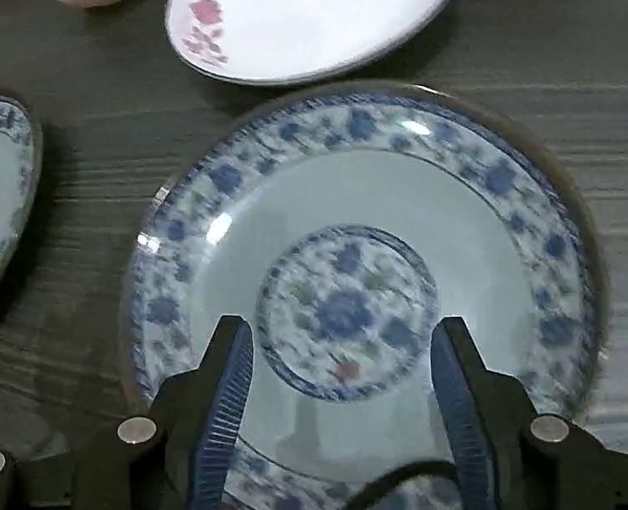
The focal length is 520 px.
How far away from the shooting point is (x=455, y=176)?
20.3 cm

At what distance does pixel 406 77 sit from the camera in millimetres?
236

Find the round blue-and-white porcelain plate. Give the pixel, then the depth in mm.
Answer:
(362,290), 201 mm

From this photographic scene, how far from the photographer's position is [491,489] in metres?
0.070

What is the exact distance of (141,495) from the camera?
72 millimetres

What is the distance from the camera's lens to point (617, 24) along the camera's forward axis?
0.714 feet

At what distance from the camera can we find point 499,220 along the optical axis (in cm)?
19.1

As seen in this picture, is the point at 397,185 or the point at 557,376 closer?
the point at 557,376

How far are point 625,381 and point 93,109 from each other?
0.310 metres

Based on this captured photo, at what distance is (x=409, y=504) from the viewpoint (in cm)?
15.9

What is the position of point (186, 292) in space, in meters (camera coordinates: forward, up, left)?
(0.216, -0.016, 0.054)

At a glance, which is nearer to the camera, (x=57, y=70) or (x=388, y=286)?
(x=388, y=286)

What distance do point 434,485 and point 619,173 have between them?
0.479 ft

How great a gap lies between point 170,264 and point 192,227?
19 millimetres

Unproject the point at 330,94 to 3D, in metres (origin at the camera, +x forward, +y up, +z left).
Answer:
(0.220, 0.069, -0.007)

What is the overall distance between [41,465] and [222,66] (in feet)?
0.726

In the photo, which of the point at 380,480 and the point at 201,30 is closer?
the point at 380,480

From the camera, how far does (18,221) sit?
0.811 ft
